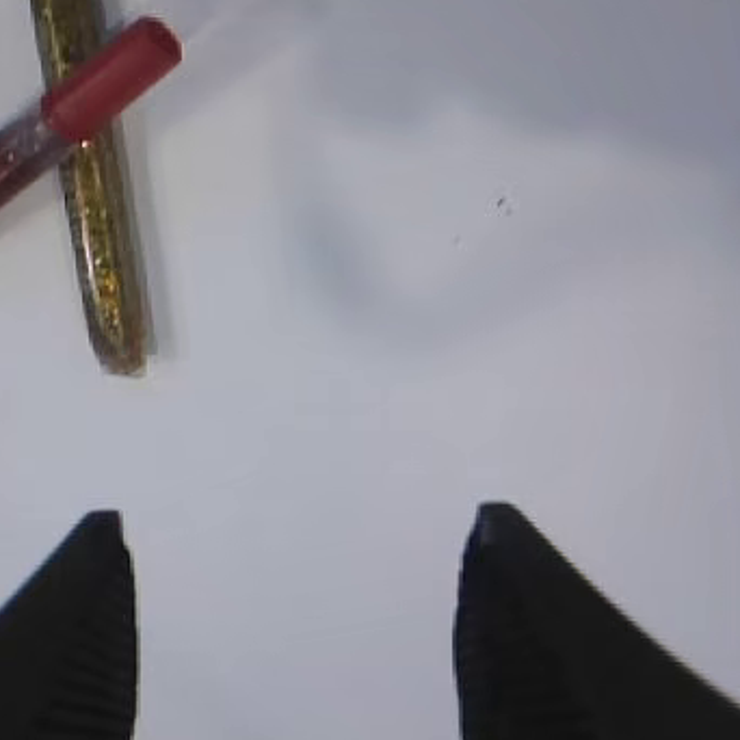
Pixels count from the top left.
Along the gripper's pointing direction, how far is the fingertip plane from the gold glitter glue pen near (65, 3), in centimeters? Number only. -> 15.5
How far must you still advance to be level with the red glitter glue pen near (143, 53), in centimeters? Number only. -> 12.7
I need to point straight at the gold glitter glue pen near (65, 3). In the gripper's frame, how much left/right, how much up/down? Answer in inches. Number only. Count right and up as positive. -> [-1.9, 1.5]
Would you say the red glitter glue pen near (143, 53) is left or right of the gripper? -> left
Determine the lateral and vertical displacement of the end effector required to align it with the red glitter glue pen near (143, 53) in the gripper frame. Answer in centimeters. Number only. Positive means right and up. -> [-2.8, 3.1]
